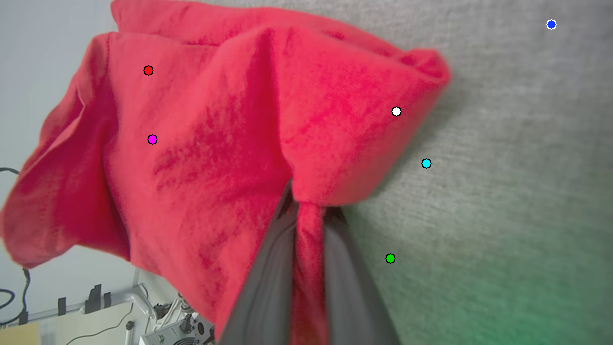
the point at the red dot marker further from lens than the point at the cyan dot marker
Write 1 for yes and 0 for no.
1
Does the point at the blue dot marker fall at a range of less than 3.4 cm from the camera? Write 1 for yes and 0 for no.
0
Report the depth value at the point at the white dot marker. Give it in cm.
6.4
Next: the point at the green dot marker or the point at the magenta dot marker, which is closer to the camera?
point at the green dot marker
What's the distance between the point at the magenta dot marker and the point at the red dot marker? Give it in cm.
3.6
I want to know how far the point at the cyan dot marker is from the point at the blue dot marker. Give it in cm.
4.4
